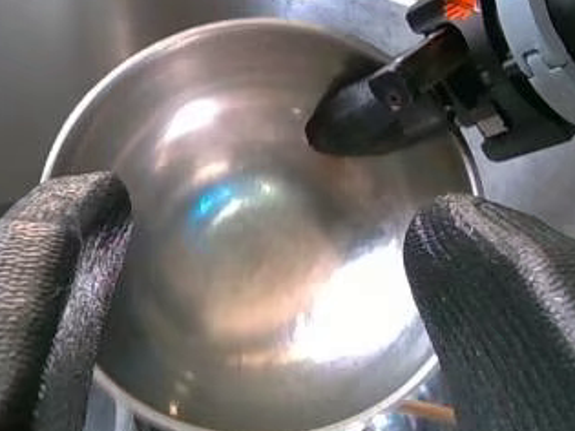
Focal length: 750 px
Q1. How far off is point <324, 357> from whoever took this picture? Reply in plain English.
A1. Looking through the camera, point <324, 357> is about 256 mm away.

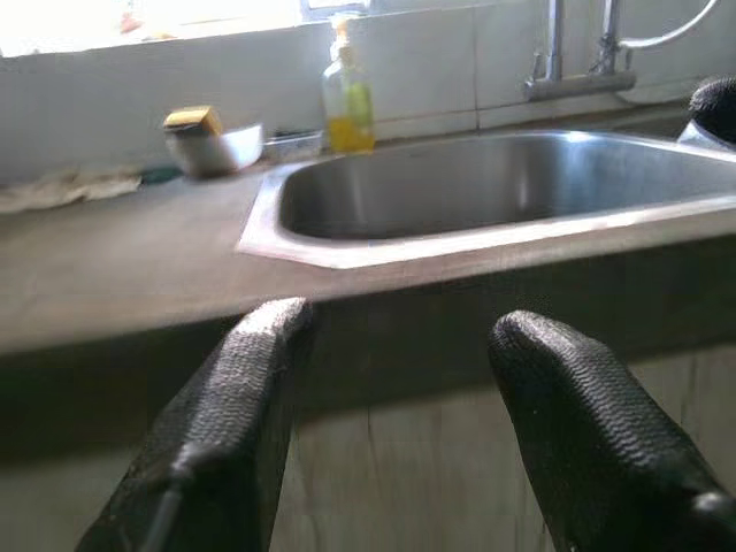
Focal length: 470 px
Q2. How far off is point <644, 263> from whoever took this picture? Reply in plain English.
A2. Looking through the camera, point <644, 263> is about 260 mm away.

